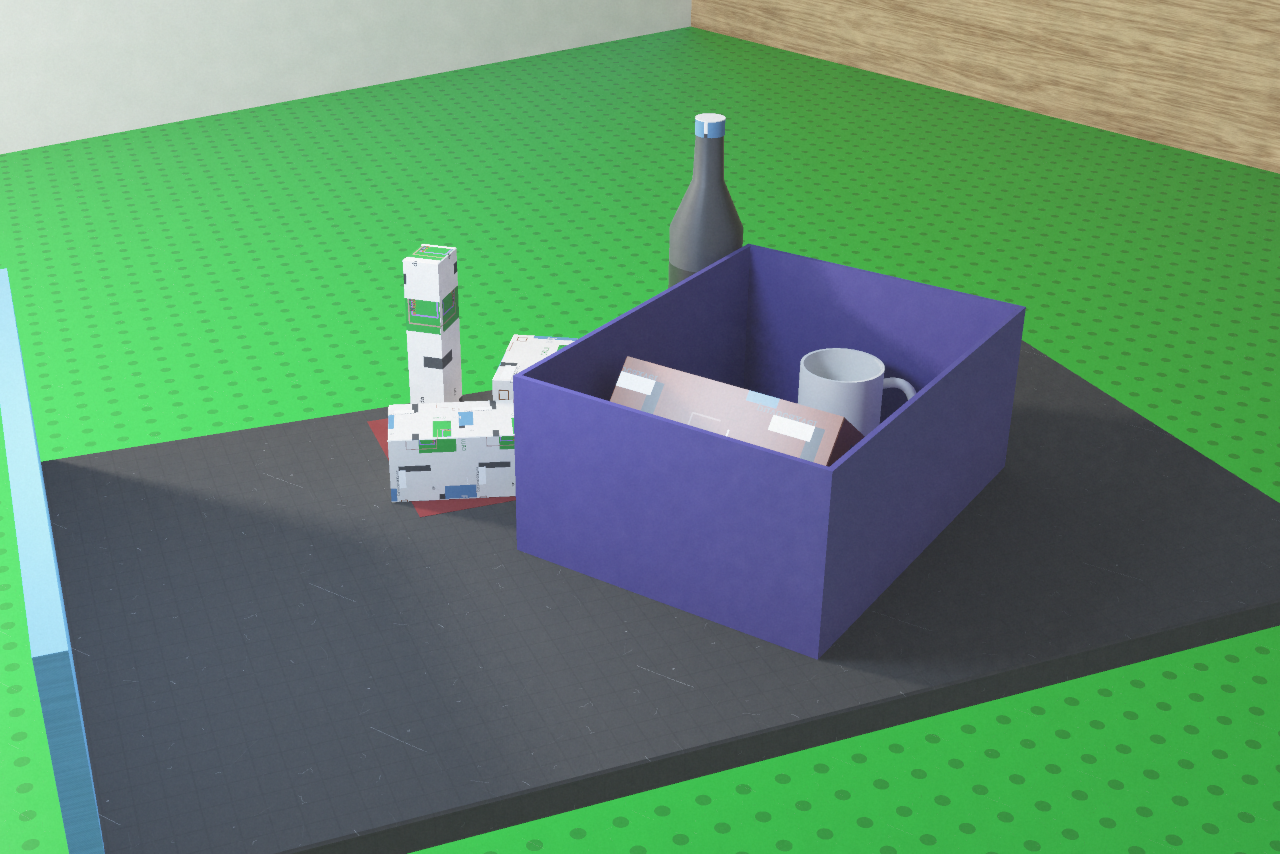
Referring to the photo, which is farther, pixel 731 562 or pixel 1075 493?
pixel 1075 493

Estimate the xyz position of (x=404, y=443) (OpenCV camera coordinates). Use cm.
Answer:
(-21.6, 1.5, 144.5)

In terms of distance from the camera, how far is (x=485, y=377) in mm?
3285

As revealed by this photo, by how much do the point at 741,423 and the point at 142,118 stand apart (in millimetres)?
4036

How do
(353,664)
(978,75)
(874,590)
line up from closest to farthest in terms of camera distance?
(353,664) < (874,590) < (978,75)

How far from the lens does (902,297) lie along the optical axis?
60.68 inches

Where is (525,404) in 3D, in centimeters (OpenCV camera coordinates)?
(-9.7, -1.9, 132.7)

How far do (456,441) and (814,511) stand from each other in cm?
39.6

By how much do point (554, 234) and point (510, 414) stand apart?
263.8cm

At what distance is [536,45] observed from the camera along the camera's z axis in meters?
5.843

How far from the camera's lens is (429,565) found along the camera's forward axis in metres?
1.373

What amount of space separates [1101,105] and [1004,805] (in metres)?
3.466

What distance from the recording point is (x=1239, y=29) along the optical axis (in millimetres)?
4621

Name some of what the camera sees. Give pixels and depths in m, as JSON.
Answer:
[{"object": "box", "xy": [433, 324], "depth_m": 1.500}]

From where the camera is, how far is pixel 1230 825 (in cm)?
206.4

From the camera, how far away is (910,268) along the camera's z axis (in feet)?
12.793

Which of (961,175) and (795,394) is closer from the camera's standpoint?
(795,394)

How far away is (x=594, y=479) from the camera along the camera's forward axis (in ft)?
4.314
